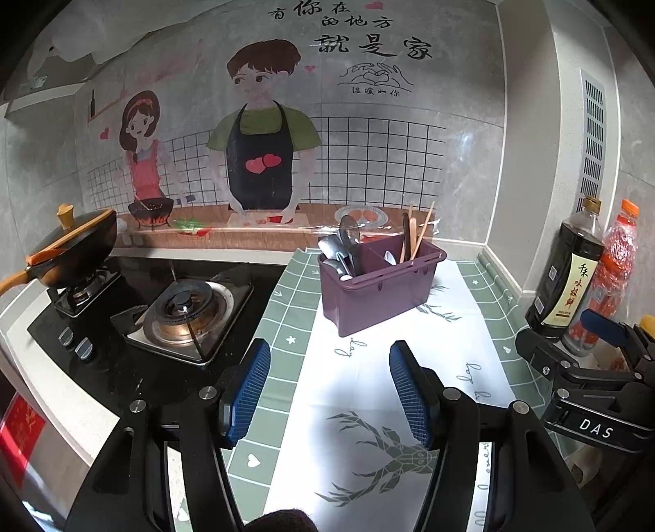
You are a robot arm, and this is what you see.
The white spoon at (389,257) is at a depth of 15.4 in.
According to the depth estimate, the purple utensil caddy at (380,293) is 13.9 in from the camera.
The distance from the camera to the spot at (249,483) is 7.2 in.
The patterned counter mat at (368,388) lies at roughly 11.5 in from the camera.
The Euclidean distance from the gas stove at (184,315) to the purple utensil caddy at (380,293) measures 12.1 in.
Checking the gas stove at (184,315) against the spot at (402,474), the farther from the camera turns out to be the gas stove at (184,315).
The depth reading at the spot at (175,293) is 16.0 in.
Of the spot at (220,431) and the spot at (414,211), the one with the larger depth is the spot at (414,211).
